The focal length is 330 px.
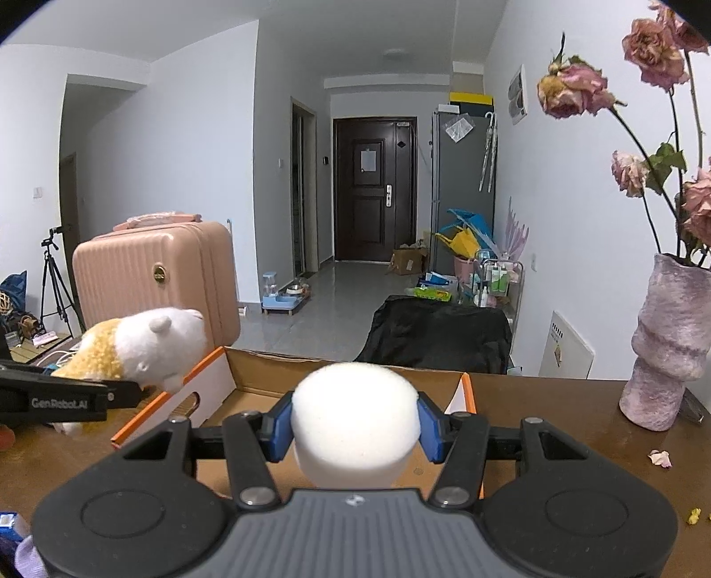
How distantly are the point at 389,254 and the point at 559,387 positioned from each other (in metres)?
4.430

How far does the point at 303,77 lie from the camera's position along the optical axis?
3.014 meters

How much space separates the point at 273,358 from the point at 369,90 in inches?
183.85

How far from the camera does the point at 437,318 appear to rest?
3.727 ft

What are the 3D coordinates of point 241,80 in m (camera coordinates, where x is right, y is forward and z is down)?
(-0.966, 2.122, -2.031)

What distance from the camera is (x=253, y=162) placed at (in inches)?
95.37

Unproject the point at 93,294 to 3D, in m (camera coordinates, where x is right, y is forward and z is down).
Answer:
(-0.462, 0.444, -0.047)

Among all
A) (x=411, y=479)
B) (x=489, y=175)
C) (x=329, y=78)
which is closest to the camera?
(x=411, y=479)

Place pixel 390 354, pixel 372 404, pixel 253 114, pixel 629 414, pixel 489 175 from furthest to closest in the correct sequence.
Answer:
pixel 489 175
pixel 253 114
pixel 390 354
pixel 629 414
pixel 372 404

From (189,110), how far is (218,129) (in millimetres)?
444

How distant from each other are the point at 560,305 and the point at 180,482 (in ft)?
4.757

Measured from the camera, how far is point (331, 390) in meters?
0.126

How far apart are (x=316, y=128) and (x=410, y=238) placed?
79.54 inches

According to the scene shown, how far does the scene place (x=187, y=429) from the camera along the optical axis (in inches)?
3.15

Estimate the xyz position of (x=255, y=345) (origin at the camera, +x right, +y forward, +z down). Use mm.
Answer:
(-746, 2375, 178)

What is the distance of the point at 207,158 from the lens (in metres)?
2.434

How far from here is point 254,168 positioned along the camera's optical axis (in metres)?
2.450

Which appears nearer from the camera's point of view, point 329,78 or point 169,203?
point 169,203

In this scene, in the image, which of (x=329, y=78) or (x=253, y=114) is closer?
(x=253, y=114)

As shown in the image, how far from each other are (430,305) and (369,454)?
1096 mm

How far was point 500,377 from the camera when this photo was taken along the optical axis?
49.4 centimetres

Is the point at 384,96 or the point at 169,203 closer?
the point at 169,203

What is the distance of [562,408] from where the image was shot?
40.3 cm
